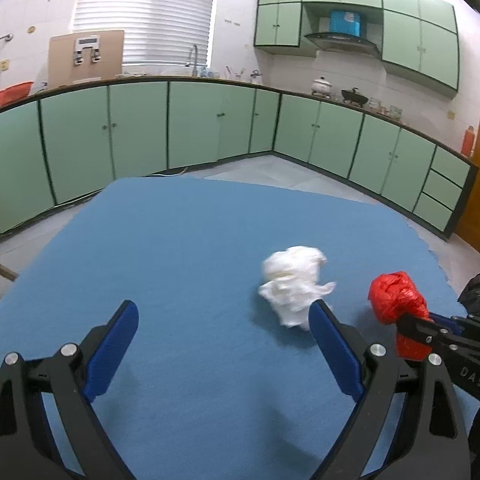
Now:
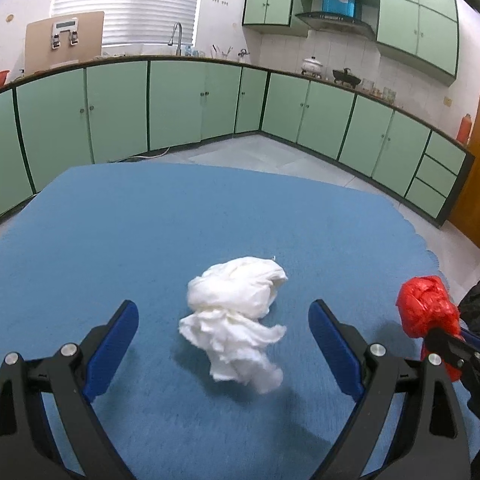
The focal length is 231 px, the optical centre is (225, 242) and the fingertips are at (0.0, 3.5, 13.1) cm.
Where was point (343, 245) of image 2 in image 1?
[348, 252]
